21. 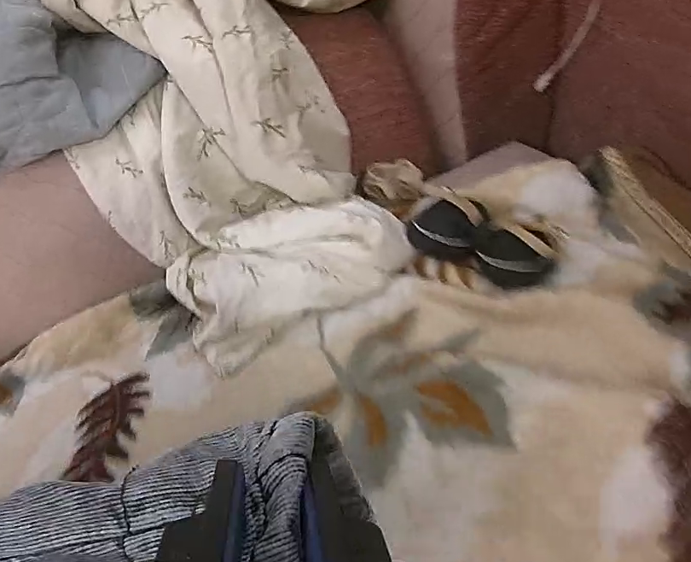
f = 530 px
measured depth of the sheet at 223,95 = 36.5 cm.
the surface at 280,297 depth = 36.4 cm.
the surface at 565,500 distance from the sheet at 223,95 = 34.7 cm.
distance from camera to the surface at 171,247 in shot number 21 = 41.4 cm.
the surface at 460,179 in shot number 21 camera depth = 46.1 cm.
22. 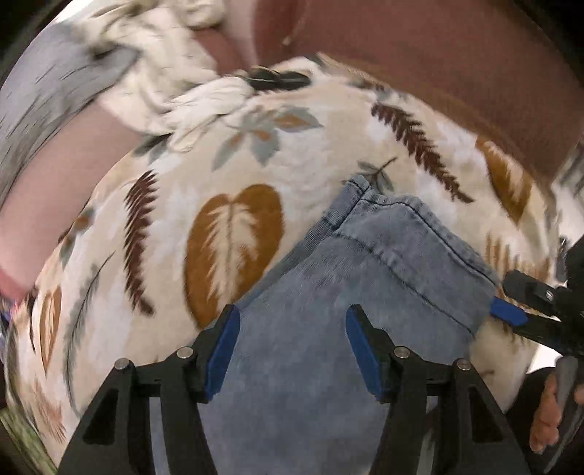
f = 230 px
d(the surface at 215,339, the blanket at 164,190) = 25.7 cm.
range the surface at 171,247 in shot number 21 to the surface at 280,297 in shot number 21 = 11.6 cm.
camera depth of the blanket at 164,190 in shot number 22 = 26.2 cm.
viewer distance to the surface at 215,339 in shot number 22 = 8.3 cm.
